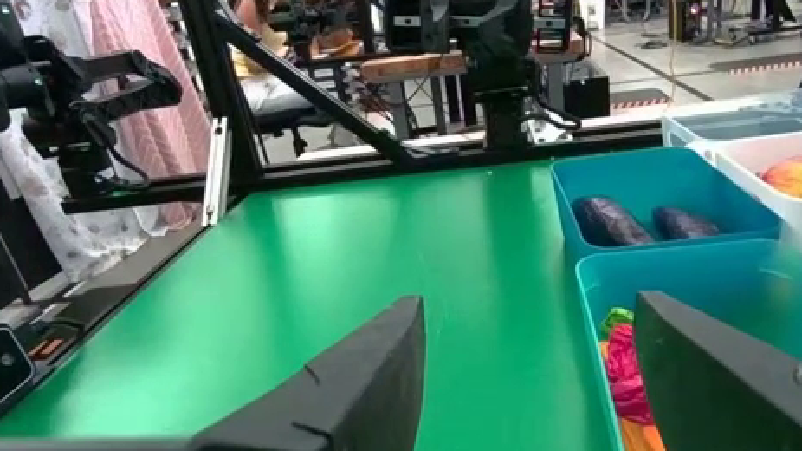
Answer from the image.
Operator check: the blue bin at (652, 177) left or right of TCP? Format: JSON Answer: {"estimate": "right"}
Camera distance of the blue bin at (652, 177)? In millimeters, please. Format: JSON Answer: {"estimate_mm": 517}
